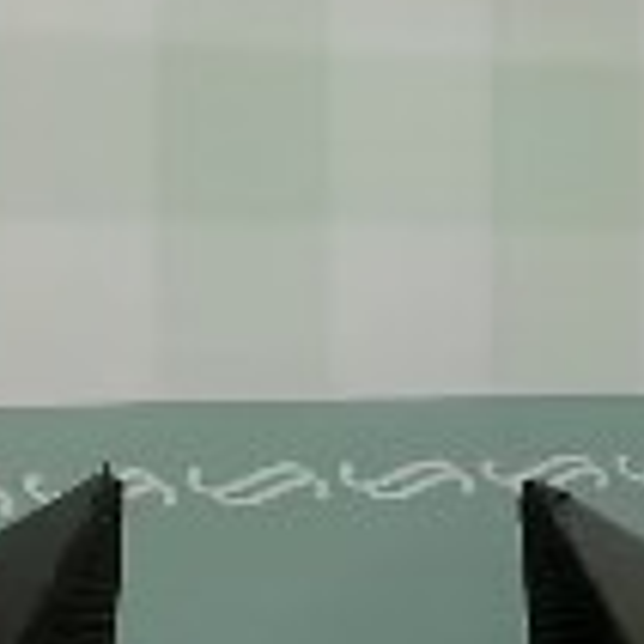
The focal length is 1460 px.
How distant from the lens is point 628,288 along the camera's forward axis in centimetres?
34.6

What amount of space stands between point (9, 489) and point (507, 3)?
156 mm

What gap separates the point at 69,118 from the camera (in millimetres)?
309

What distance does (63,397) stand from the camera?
30.9 centimetres

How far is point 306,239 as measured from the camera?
0.32m

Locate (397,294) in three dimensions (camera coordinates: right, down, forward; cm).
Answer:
(1.7, -0.6, 33.0)

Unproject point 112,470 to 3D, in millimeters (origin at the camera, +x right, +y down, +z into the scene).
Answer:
(-45, 32, 312)

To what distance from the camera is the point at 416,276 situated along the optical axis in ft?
1.09

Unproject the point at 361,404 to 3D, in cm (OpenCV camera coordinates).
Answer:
(0.9, 1.8, 32.8)

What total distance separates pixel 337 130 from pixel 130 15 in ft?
0.17

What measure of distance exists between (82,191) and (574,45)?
0.395ft

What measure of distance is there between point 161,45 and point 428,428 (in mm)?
104

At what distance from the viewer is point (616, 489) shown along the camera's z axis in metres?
0.35

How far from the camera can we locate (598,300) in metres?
0.34

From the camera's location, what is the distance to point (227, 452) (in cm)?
31.9

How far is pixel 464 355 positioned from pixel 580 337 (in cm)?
3.0

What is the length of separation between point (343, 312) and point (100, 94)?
0.234 feet

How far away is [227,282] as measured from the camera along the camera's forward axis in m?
0.32
